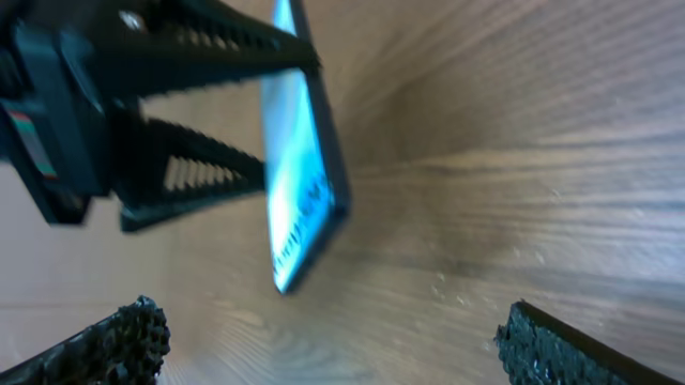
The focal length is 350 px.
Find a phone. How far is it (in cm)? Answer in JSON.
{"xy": [307, 187], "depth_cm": 12.4}
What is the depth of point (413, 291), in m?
0.25
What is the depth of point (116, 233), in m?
0.73
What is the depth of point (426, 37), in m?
0.28
